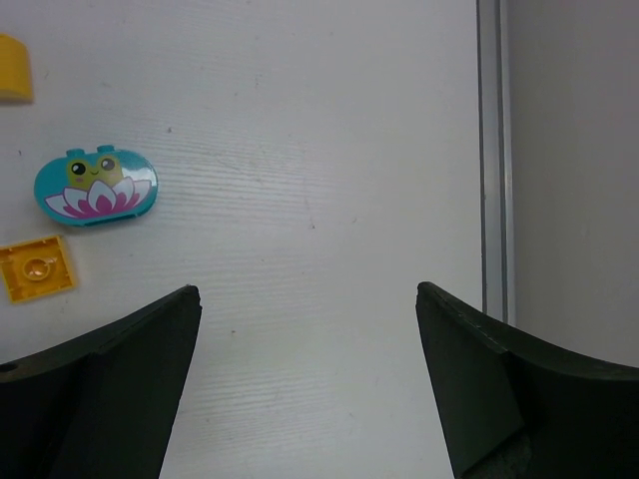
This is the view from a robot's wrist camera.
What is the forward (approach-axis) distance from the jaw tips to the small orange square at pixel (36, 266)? 5.2 centimetres.
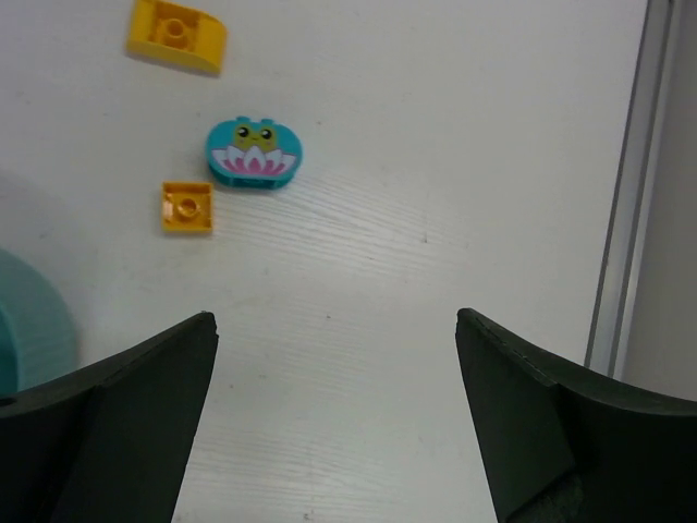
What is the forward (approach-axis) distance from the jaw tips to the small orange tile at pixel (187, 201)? 13.4 centimetres.
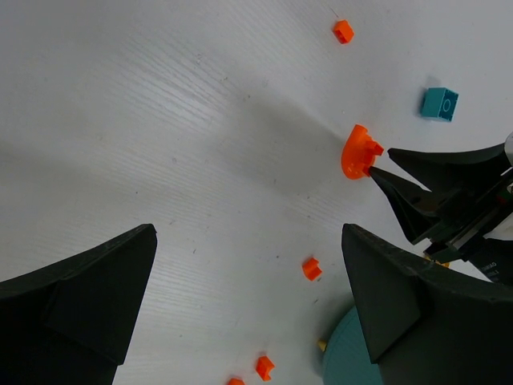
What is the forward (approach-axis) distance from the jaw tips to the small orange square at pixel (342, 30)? 18.9 centimetres.
